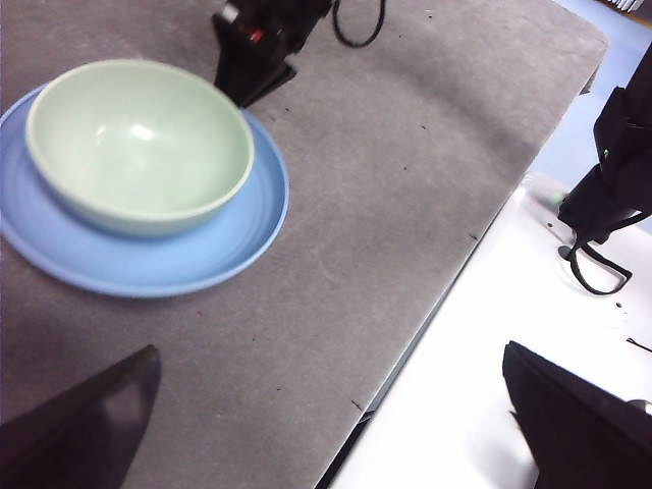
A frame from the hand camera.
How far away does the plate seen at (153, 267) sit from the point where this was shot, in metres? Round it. 0.35 m
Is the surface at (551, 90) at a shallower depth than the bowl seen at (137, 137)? No
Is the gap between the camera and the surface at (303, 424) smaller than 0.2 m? No
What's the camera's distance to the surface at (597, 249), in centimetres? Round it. 50 cm
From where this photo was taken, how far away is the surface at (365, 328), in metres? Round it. 0.39 m
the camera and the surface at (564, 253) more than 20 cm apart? Yes
